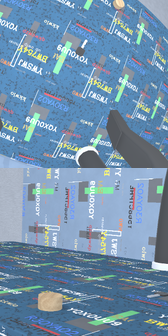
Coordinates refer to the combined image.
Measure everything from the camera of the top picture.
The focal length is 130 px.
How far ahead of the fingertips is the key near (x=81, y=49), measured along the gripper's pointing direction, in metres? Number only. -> 0.32
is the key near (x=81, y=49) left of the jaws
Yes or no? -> no
